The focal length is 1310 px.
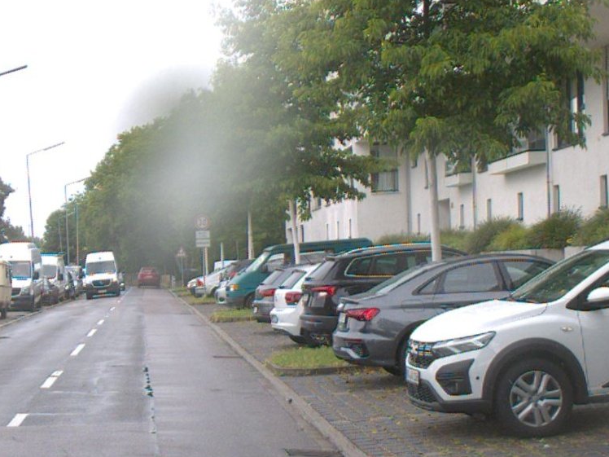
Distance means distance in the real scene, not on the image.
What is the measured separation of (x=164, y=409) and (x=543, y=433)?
5382mm

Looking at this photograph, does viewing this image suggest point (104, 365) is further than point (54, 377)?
Yes

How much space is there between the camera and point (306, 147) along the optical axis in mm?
36157

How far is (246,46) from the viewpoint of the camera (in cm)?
3615

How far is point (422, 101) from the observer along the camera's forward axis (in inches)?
729

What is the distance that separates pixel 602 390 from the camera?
11.2m

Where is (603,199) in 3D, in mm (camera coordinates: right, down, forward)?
(8139, -740, 37066)

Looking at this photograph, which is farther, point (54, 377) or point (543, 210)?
point (543, 210)

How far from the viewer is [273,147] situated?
34.3 metres

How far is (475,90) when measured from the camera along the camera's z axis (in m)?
20.9

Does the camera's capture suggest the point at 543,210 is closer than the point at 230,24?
No

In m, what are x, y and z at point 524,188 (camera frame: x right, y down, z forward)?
(7.16, -1.24, 44.20)

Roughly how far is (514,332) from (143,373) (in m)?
10.1

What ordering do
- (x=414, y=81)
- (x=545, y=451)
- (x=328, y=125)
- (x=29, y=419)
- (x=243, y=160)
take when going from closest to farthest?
(x=545, y=451) → (x=29, y=419) → (x=414, y=81) → (x=243, y=160) → (x=328, y=125)

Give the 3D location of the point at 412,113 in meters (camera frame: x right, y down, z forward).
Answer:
(1.45, -1.48, 18.17)

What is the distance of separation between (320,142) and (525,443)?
2495 cm

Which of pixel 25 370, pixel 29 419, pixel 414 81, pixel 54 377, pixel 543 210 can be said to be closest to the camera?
pixel 29 419

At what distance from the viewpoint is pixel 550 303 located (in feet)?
37.0

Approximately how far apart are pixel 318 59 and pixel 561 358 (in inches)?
306

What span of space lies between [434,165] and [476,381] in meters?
7.15

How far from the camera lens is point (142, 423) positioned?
533 inches

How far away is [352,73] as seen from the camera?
59.8 feet

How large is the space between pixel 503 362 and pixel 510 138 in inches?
354
